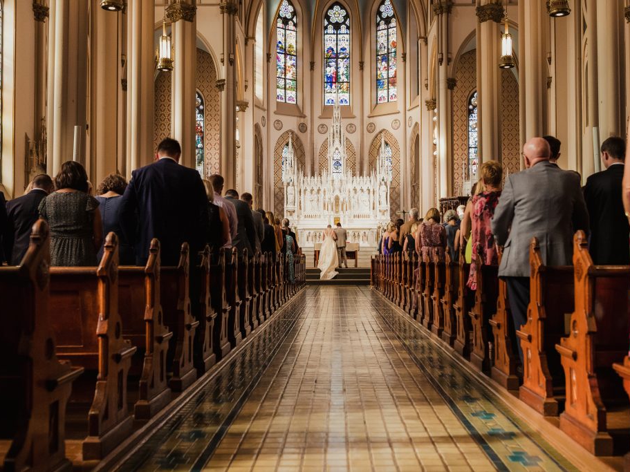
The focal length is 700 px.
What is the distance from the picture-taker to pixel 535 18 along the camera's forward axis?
1293 cm

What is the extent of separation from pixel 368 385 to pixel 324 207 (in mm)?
22609

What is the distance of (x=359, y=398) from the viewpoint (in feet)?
15.4

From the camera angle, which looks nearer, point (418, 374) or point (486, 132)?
point (418, 374)

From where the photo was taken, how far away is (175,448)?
3447mm

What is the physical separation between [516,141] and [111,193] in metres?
22.6

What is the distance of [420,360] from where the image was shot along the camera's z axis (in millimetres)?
6288

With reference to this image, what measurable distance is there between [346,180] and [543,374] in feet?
78.7

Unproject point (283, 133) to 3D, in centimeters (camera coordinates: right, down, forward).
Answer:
(-142, -471, 3209)

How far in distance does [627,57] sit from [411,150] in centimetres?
1684

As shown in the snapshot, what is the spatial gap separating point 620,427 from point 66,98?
8.29 meters

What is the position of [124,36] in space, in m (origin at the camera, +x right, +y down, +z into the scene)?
(-4.36, -4.55, 16.11)

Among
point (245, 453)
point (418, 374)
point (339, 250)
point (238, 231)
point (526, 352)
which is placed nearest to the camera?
point (245, 453)

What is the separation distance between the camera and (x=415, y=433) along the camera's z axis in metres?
3.76

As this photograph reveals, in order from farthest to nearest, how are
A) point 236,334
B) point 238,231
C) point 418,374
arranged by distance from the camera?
point 238,231
point 236,334
point 418,374

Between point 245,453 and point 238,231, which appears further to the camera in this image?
point 238,231

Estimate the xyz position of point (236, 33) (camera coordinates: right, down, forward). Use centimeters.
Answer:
(-291, -755, 2618)

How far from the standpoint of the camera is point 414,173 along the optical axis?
30660 mm

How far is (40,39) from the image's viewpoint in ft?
54.2

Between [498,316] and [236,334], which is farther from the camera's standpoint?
[236,334]

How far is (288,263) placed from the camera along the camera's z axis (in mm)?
16154

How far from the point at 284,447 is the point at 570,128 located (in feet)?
55.3

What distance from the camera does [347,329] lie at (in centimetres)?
867
